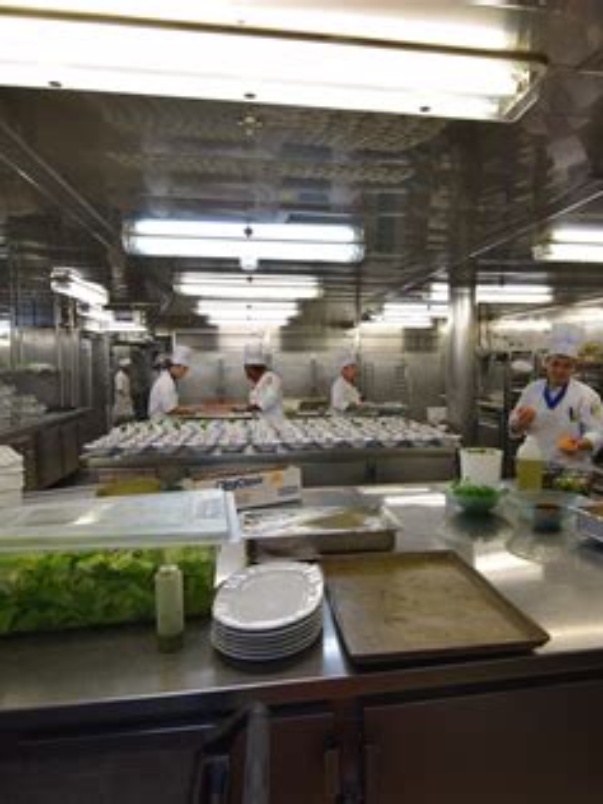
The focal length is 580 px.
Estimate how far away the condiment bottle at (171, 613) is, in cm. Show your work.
Edges: (169, 563), (170, 651)
Physical size ≈ 18.7 cm
Size in pixels = √((170 - 169)² + (651 - 563)²) = 88 px
Depth = focal length × physical size / size in pixels = 580 × 18.7 / 88 = 123.2 cm
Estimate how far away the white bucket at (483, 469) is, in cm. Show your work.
Edges: (459, 467), (502, 467)
Physical size ≈ 17.6 cm
Size in pixels = 502 - 459 = 43 px
Depth = focal length × physical size / size in pixels = 580 × 17.6 / 43 = 237.4 cm
